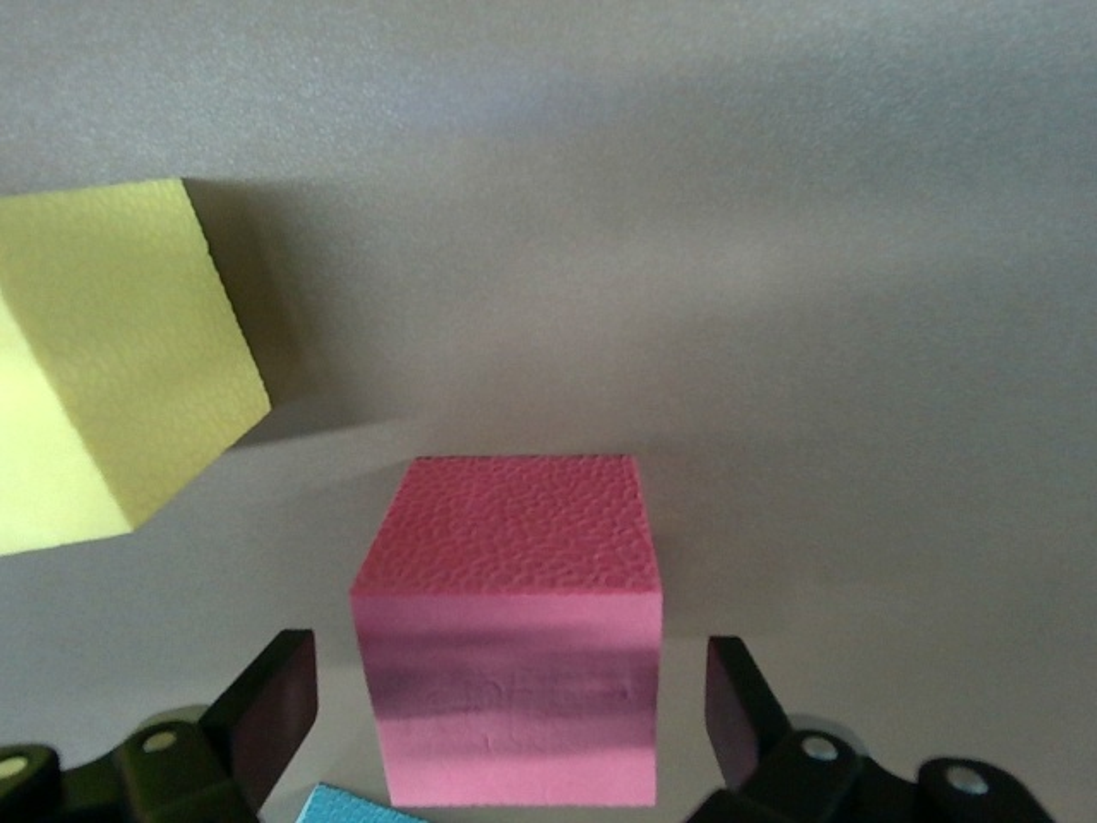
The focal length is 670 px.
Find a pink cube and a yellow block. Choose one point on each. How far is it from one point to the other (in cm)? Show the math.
Pink cube: at (508, 592), depth ≈ 12.6 cm
Yellow block: at (131, 381), depth ≈ 12.8 cm
Difference across the image ≈ 8.4 cm
Depth difference = 12.8 − 12.6 = 0.2 cm
Total distance = √(difference across the image² + depth difference²) = √(8.4² + 0.2²) = 8.4 cm
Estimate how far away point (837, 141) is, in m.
0.14
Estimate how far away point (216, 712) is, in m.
0.12
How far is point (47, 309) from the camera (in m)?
0.11
